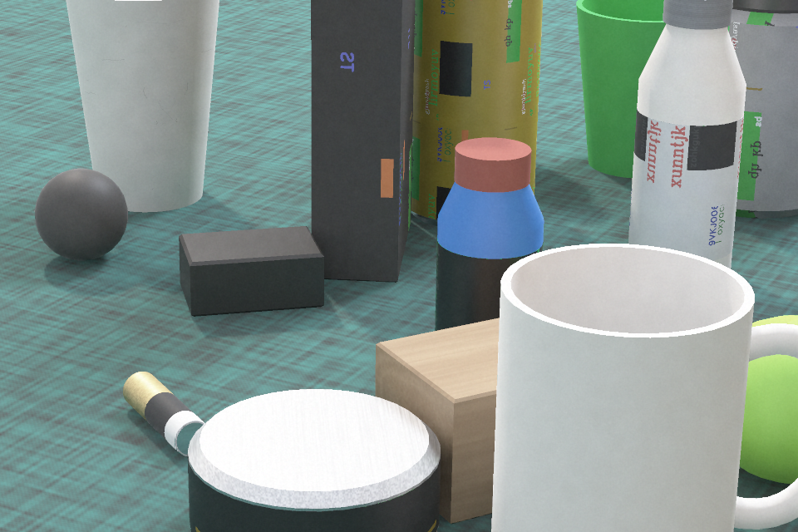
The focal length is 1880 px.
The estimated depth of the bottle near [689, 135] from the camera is 0.83 m.
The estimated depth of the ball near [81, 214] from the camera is 0.85 m.
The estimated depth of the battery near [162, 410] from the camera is 0.70 m.
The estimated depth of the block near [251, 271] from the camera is 0.82 m.
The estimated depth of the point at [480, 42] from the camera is 0.89 m.
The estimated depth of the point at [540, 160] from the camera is 1.03 m.
